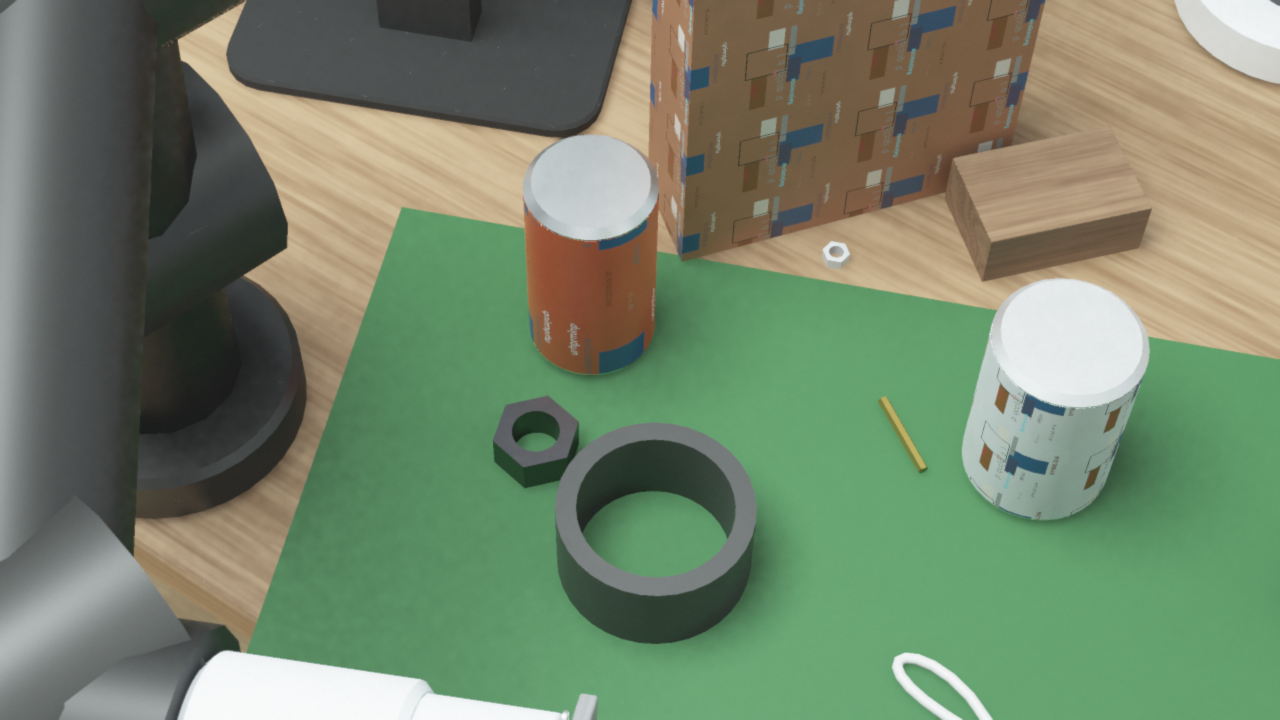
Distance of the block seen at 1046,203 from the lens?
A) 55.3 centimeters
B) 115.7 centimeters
B
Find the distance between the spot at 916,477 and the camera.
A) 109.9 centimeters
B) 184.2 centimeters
A
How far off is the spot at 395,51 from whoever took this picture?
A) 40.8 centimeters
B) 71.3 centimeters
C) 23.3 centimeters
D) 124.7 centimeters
D
